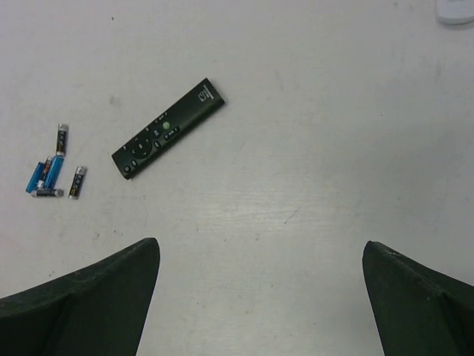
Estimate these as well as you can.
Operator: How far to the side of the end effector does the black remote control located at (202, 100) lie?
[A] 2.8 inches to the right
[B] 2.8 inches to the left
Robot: B
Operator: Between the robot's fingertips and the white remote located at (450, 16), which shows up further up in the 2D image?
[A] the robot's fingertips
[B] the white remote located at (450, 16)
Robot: B
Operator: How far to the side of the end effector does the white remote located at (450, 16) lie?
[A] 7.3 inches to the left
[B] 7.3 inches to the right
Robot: B
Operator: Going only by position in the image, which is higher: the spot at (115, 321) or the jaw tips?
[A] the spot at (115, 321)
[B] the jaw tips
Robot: B
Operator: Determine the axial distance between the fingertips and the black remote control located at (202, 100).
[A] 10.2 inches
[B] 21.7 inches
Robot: A
